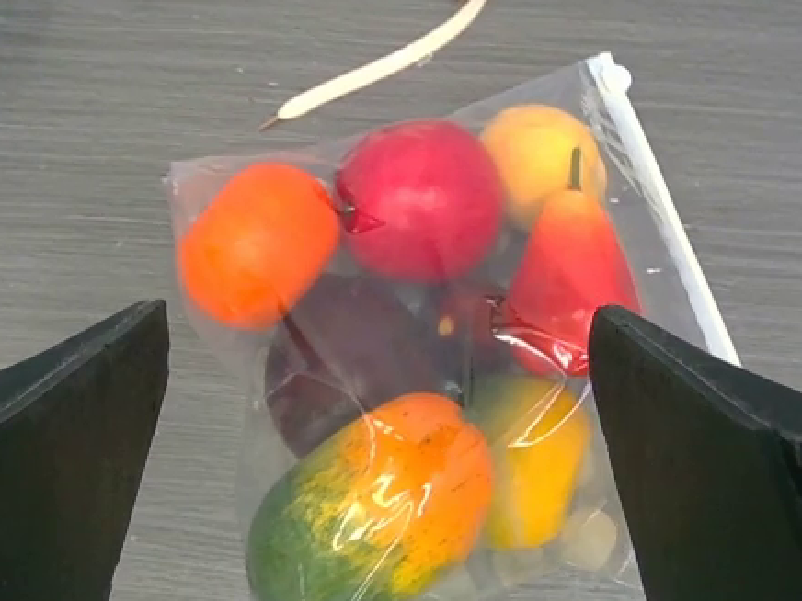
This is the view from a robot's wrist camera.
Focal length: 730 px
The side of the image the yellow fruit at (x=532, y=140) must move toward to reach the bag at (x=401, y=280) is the left.
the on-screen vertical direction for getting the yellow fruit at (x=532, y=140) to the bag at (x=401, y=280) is down
